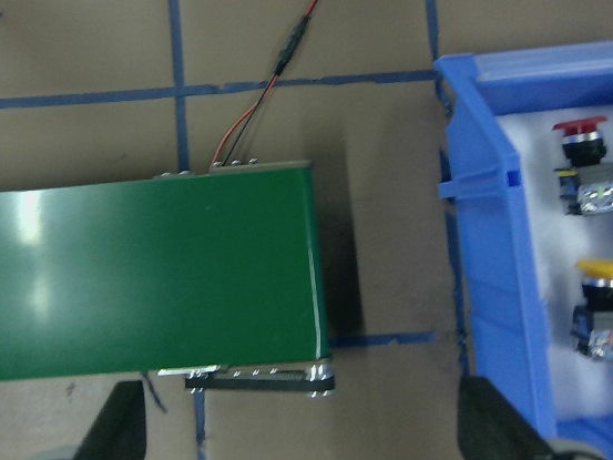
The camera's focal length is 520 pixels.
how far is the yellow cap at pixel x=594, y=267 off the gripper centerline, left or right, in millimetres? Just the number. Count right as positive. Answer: 250
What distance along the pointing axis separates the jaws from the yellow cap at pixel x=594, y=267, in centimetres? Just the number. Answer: 24.3
